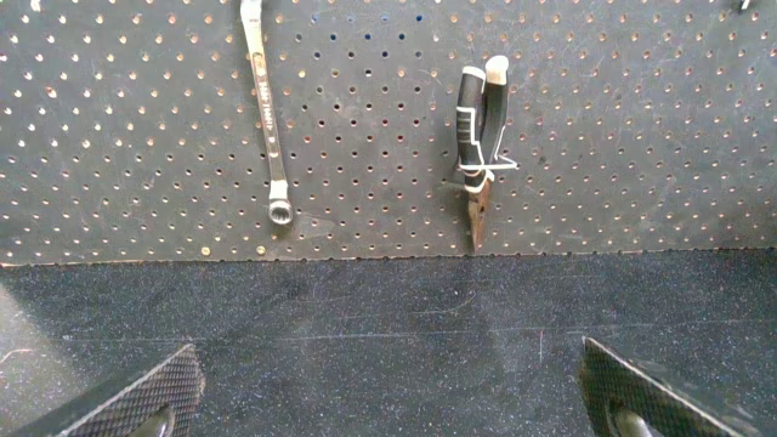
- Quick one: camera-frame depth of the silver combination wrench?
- Approx. 13.5 in.
